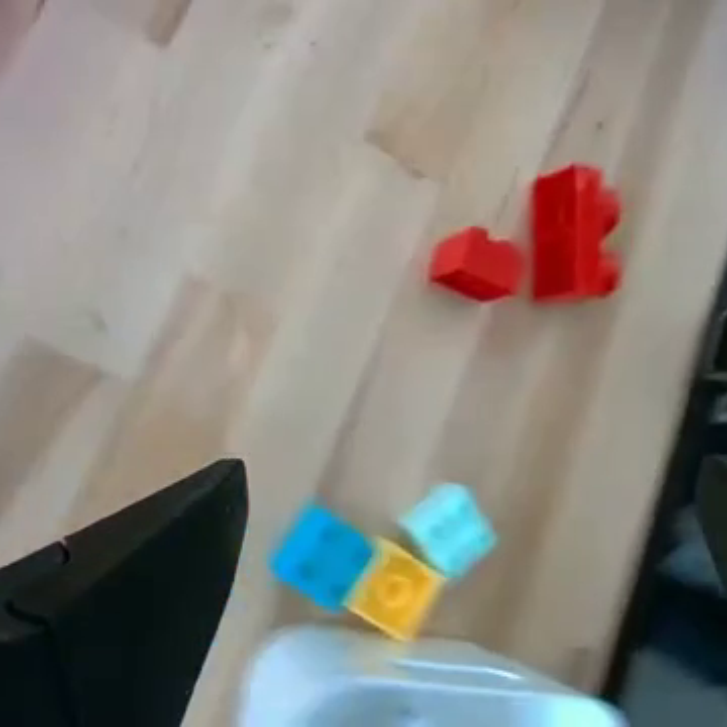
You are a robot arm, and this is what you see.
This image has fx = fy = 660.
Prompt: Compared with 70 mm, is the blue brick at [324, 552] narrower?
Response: Yep

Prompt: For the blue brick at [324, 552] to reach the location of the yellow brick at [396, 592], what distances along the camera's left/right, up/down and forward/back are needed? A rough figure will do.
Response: Right by 29 mm / down by 21 mm / forward by 13 mm

